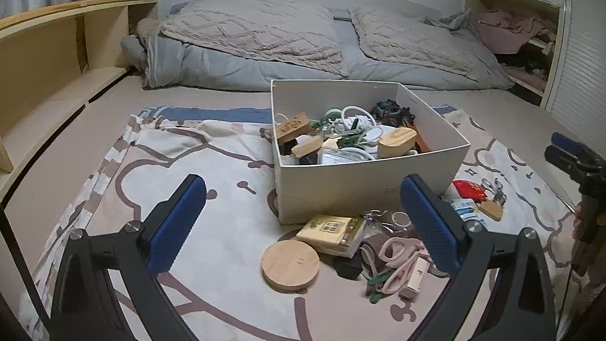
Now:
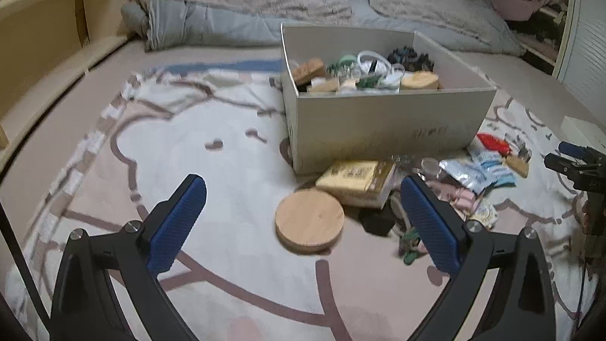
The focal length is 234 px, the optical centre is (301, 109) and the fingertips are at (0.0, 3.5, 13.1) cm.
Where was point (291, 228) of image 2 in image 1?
[274, 270]
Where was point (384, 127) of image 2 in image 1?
[358, 187]
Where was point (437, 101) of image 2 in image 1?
[409, 163]
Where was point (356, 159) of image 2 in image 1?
[332, 214]
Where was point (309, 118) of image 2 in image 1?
[291, 181]
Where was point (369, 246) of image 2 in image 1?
[341, 287]
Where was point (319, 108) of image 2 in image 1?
[300, 174]
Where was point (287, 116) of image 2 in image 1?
[275, 169]
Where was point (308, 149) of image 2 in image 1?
[291, 205]
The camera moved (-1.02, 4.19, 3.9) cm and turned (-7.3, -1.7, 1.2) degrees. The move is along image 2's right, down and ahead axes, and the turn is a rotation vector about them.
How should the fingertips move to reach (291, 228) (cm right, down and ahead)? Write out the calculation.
Match in image 1: (274, 270)
Lens distortion: too large to triangulate
Depth by eye ≈ 19.5 cm
Right of the camera ≈ -0.9 cm
Down from the camera ≈ 10.8 cm
Offset = (right, down, depth) − fingertips = (-0.9, 10.8, 19.5) − (0.0, 3.5, 13.1) = (-0.9, 7.3, 6.4) cm
Between the fingers? no
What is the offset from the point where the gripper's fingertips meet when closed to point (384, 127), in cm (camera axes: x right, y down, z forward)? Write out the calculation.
Match in image 1: (358, 187)
Lens distortion: too large to triangulate
Depth by eye ≈ 25.3 cm
Right of the camera ≈ 9.4 cm
Down from the camera ≈ 2.0 cm
Offset = (right, down, depth) − fingertips = (9.4, 2.0, 25.3) − (0.0, 3.5, 13.1) = (9.4, -1.5, 12.2) cm
Between the fingers? no
